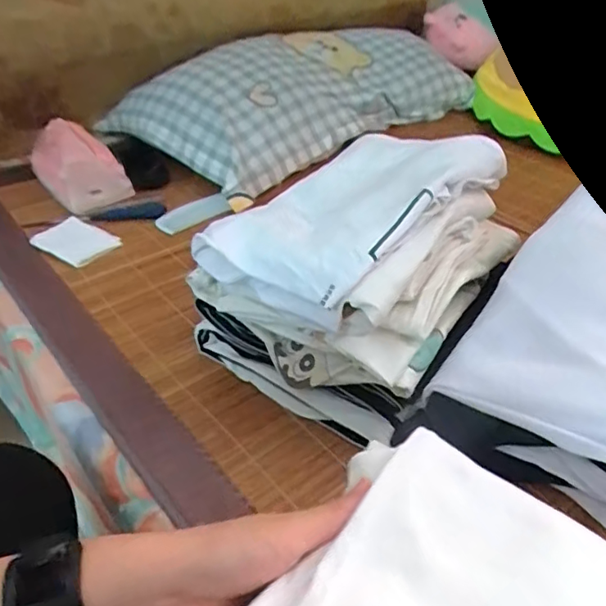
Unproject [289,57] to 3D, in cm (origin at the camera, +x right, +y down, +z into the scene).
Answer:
(-2.3, -41.6, 94.0)

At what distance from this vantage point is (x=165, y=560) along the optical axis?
0.279 metres

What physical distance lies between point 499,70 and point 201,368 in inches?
35.00

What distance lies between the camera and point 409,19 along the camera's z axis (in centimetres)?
141.7

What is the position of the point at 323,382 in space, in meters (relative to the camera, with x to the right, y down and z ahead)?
(0.018, 0.067, 0.466)

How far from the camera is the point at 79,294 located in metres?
0.622

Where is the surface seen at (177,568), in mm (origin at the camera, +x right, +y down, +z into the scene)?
(-63, 134, 279)

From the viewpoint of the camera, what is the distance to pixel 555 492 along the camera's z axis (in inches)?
17.23

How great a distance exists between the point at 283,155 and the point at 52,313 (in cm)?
40.0

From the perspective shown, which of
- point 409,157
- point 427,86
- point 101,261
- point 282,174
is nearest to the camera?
point 409,157

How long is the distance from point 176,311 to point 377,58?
2.322 ft

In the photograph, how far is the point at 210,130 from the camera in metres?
0.808

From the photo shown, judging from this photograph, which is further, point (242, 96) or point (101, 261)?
point (242, 96)

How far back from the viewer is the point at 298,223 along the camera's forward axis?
45.1 centimetres

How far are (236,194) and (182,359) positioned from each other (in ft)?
0.932

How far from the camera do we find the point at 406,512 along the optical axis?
298 millimetres

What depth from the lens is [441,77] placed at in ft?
3.488

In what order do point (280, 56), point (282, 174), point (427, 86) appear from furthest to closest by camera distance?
1. point (427, 86)
2. point (280, 56)
3. point (282, 174)

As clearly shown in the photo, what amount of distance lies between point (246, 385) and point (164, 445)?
0.307ft

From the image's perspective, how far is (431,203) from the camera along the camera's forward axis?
0.451m

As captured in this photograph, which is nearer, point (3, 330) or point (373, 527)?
point (373, 527)

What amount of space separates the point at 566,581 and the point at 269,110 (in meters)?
0.727
